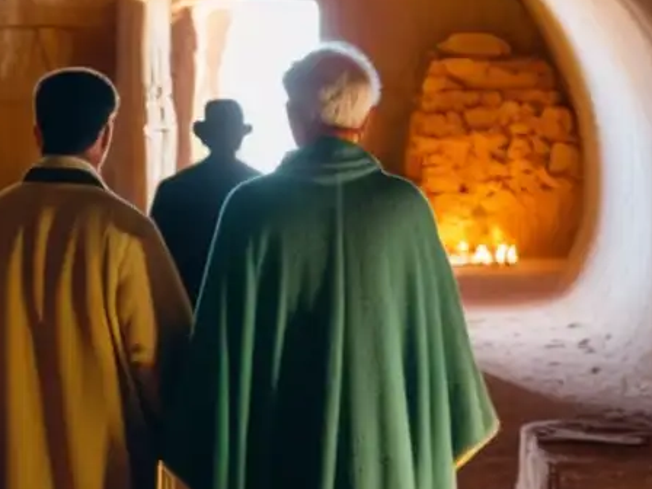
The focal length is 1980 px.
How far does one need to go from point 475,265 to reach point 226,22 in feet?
12.4

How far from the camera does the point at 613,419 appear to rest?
7935mm

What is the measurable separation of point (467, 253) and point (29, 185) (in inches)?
380

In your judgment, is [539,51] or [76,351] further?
[539,51]

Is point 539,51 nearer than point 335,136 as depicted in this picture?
No

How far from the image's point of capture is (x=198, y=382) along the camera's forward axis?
4125 mm

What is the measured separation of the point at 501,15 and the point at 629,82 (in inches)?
142

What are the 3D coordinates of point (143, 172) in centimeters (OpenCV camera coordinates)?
(-120, -47, 1299)

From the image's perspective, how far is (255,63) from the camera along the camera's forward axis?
61.4 feet

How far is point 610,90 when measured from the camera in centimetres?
1141

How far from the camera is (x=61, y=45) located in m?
13.3

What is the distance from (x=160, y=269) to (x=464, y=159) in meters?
9.64

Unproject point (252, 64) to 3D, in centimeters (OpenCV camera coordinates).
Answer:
(-69, -170, 1869)

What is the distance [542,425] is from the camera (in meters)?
7.78

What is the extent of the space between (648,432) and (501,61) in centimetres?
655

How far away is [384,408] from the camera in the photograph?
409cm

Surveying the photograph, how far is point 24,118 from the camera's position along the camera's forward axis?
1315cm

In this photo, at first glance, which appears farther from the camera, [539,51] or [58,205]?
[539,51]

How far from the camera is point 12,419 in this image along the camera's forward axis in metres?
4.30

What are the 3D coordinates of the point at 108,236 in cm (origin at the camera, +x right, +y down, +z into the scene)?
(-47, -2, 426)

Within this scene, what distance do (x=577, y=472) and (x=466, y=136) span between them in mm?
7044
